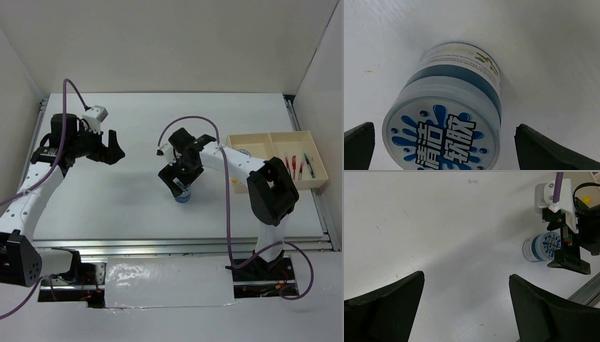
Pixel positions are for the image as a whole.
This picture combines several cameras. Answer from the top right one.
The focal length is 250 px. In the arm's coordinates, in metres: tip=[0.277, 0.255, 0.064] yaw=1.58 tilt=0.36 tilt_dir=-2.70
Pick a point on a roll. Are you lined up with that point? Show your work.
Roll: pixel (443, 140)
Spot straight below the gripper: (443, 128)
Offset right in the picture ~ 0.004 m
Offset up in the picture ~ 0.008 m (measured in the arm's xy plane; from this camera angle, the point appears below the landing spot)
Picture right, in the arm's axes = (cos(yaw), sin(yaw)) = (cos(1.58), sin(1.58)) = (-0.009, 1.000)
Picture up, in the arm's axes = (-sin(yaw), cos(yaw)) = (-1.000, -0.009)
Move = offset right * picture right + offset up * picture up = 0.004 * (-0.009, 1.000) + 0.008 * (-1.000, -0.009) = (-0.008, 0.004) m
Target = tip + move = (0.277, 0.255) + (-0.008, 0.004) = (0.269, 0.259) m
Length of the move = sqrt((-0.008)**2 + 0.004**2) = 0.009 m
Lined up (within 0.02 m)? 0.009 < 0.02, so yes
